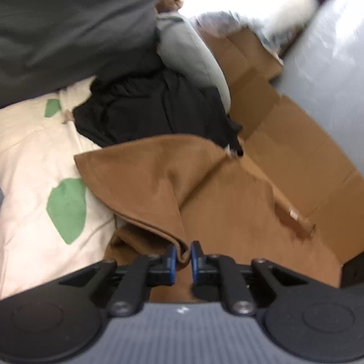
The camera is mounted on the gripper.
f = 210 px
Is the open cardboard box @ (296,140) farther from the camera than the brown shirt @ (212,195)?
yes

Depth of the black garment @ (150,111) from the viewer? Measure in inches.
12.6 in or so.

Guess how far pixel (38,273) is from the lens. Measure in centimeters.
It's about 14.2 cm away.

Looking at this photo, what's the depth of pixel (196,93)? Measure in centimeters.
Pixel (196,93) sits about 35.2 cm away.

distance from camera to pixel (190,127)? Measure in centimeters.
Roughly 33.9 cm.

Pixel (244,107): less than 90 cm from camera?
yes

